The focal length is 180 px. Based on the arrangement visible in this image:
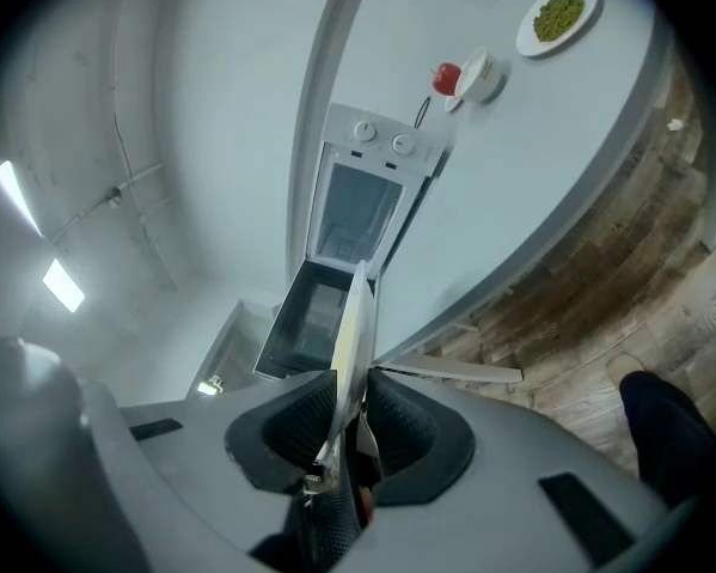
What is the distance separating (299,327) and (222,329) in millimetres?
2275

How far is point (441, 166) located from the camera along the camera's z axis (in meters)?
0.326

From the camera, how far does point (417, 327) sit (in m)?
0.273

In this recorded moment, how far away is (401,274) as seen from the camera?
1.363ft

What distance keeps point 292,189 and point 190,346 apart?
2.155 metres

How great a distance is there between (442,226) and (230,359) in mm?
4714

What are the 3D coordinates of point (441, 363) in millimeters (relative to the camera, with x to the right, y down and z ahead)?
(268, 245, 531)

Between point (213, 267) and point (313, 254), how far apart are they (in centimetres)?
249.0

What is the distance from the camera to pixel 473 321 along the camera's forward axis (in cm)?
101.0

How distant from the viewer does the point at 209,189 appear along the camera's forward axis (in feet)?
4.271

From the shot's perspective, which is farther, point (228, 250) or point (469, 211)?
point (228, 250)

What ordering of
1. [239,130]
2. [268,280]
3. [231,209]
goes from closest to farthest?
[239,130] → [231,209] → [268,280]

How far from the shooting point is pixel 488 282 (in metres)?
0.169

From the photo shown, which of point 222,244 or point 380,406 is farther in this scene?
point 222,244

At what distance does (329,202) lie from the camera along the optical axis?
0.428 meters

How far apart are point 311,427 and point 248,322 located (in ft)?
11.334

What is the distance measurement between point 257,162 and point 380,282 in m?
1.414

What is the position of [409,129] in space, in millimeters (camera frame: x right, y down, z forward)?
(100, -293, 270)

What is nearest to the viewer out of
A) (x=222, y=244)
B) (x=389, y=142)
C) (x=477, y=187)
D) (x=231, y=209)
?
(x=477, y=187)

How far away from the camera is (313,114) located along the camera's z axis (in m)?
0.968

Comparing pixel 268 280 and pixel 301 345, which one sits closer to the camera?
pixel 301 345

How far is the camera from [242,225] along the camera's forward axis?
5.238ft

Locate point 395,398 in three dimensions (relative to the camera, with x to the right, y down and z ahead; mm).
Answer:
(19, 56, 81)
